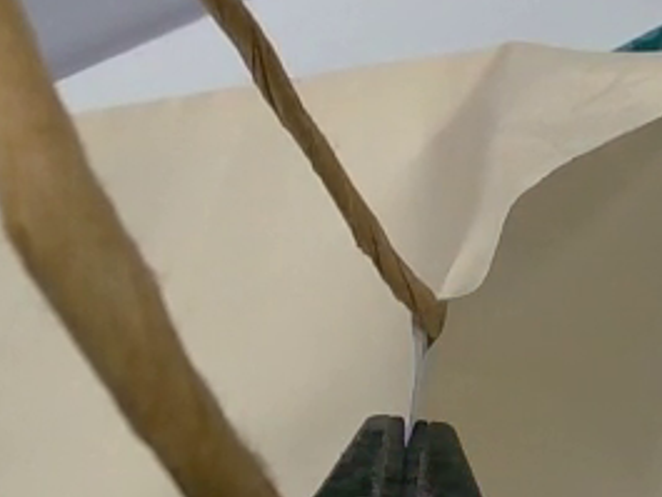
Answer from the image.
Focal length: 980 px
In camera coordinates, the spot at 196,153 has a depth of 464 mm.
From the viewpoint of this photo, the spot at 213,66 is 539 mm away.
The spot at 196,153 and the spot at 213,66 are 92 mm apart.
From the lens, the spot at 316,355 is about 369 mm away.
The spot at 253,408 and the spot at 118,168 sit about 162 mm from each other.
